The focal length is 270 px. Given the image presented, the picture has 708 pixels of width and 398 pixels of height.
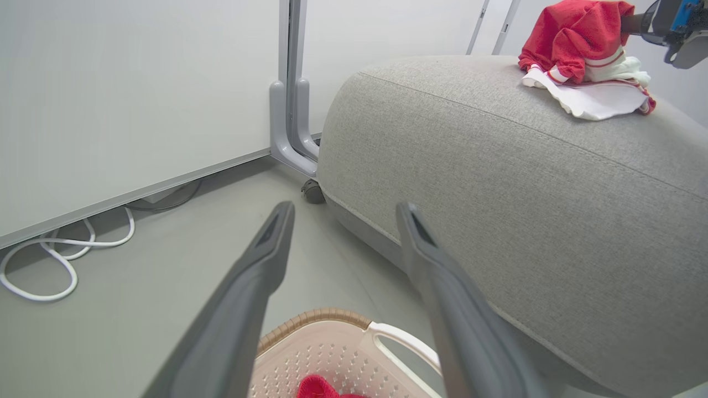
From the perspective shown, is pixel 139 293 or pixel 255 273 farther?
pixel 139 293

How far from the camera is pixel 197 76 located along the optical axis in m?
0.474

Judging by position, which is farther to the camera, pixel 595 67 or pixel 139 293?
pixel 139 293

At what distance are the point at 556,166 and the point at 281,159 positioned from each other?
57.7cm

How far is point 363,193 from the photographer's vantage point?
0.432m

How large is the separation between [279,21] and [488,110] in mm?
470

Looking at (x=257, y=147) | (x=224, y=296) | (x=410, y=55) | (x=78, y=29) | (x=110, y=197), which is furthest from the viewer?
(x=410, y=55)

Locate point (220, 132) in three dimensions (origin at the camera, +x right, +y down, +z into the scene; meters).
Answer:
(-0.281, -0.124, 0.562)

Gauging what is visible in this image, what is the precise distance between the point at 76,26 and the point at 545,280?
2.136 ft

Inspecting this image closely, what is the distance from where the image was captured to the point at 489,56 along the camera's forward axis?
0.500 m

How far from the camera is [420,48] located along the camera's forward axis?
1001 millimetres

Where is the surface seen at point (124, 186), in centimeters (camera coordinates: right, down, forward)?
(-40.7, -0.8, 46.3)

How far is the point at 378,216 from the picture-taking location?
0.427 m

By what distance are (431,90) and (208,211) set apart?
50.9cm

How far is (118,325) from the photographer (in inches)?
14.50

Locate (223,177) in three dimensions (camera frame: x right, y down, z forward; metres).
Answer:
(-0.335, -0.034, 0.685)

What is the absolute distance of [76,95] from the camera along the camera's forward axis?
358 millimetres

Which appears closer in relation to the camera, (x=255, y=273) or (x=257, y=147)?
(x=255, y=273)

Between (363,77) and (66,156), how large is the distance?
1.511 ft

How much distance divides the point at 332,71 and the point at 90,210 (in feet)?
1.998

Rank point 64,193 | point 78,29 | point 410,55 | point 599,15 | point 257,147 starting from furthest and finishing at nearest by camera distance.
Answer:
1. point 410,55
2. point 257,147
3. point 64,193
4. point 78,29
5. point 599,15

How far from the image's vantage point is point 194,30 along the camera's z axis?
1.435 feet

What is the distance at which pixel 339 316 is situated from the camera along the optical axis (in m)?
0.271
